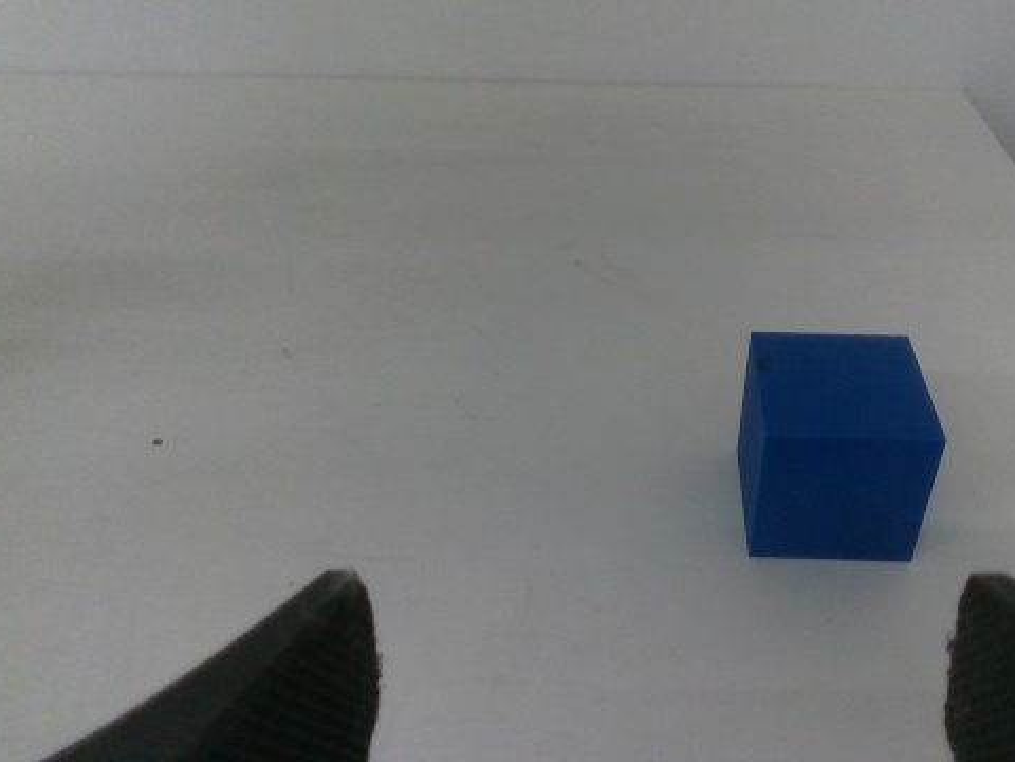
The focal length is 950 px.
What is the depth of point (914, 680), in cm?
27.3
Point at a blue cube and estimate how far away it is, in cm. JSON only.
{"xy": [840, 426], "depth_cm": 27.4}
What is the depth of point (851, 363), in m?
0.296
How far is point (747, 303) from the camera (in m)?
0.419
